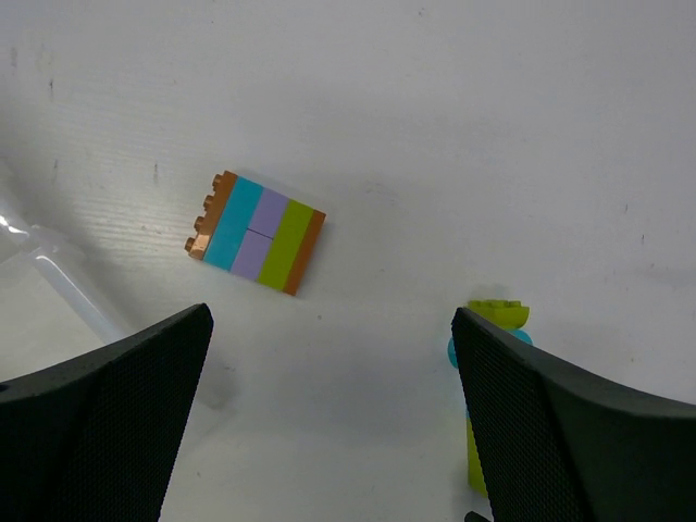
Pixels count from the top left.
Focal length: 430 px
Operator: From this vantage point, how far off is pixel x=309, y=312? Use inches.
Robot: 13.1
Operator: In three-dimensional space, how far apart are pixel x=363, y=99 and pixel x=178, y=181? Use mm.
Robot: 163
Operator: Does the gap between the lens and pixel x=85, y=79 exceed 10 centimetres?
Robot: yes
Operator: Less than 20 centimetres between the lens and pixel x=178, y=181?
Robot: no
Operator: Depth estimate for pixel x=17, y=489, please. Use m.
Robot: 0.065
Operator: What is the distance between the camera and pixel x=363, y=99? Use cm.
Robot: 35.4
